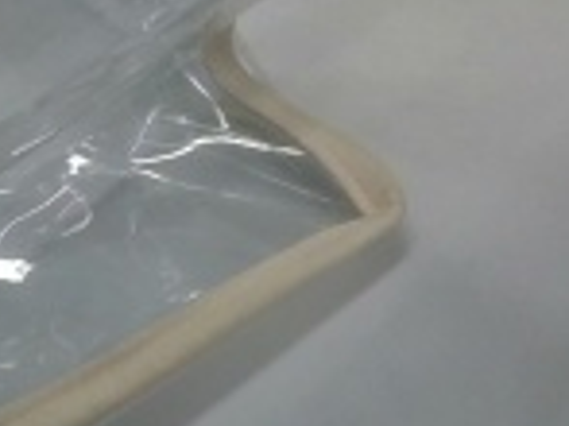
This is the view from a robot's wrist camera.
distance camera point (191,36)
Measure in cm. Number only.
24.4
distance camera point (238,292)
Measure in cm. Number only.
15.7
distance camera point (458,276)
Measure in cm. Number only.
18.7
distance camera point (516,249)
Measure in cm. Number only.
19.5
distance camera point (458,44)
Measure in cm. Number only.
25.9
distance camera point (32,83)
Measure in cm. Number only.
22.1
